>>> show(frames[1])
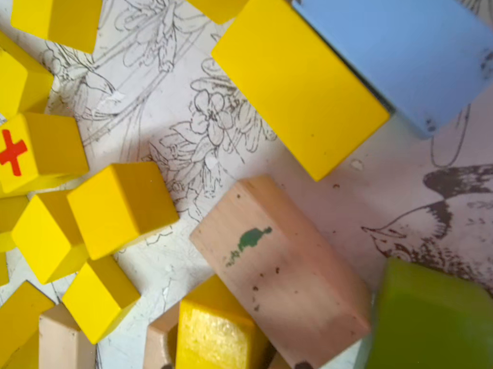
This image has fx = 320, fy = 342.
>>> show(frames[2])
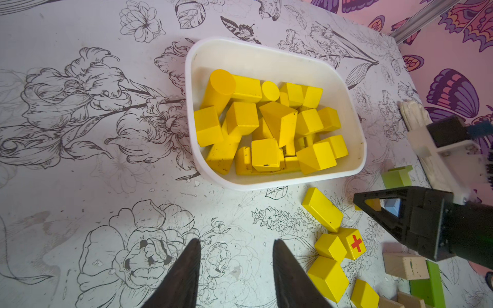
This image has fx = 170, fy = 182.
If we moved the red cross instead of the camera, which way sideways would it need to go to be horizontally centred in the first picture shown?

right

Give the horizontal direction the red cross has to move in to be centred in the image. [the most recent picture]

left

